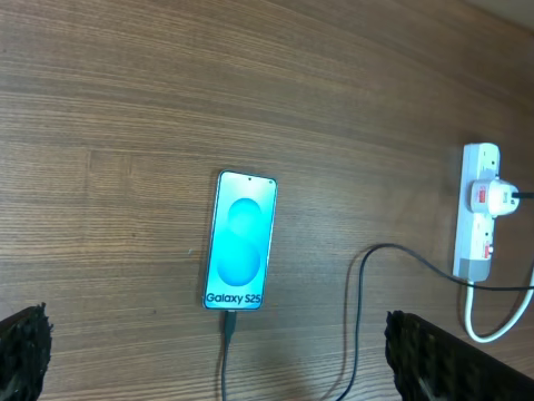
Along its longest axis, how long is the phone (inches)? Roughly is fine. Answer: Measured along its longest side, the phone is about 6 inches.
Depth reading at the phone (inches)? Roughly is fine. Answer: Relative to the camera, the phone sits at a depth of 15 inches.
